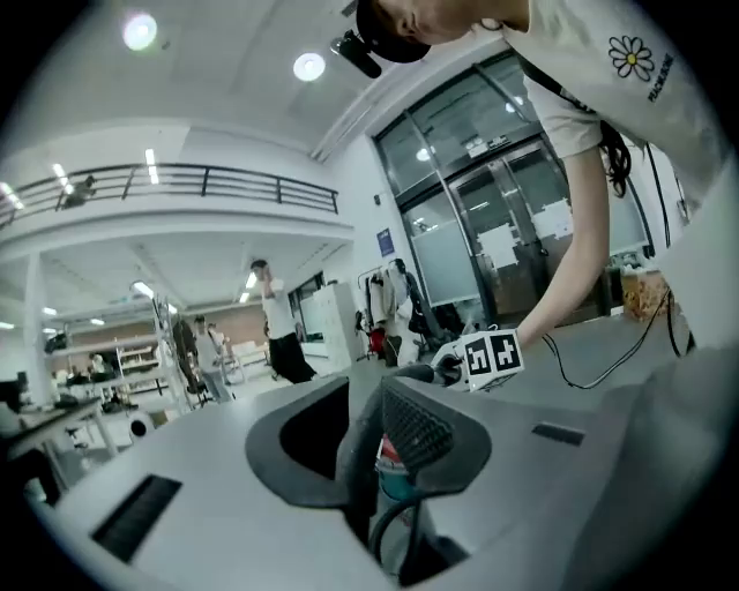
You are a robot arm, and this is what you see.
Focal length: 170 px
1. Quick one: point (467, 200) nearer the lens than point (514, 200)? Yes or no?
No
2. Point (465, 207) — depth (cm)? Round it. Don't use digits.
Two hundred thirty-six centimetres
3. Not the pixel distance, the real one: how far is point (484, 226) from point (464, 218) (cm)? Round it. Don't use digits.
Thirty-three centimetres
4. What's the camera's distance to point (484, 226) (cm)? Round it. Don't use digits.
Two hundred twenty-four centimetres
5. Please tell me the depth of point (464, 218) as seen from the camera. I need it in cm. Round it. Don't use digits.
Two hundred forty-one centimetres
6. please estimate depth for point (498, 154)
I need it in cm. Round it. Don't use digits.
One hundred eighty-one centimetres
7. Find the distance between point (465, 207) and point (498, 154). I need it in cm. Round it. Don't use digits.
Ninety-nine centimetres
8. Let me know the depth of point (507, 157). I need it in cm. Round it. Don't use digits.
One hundred seventy-five centimetres
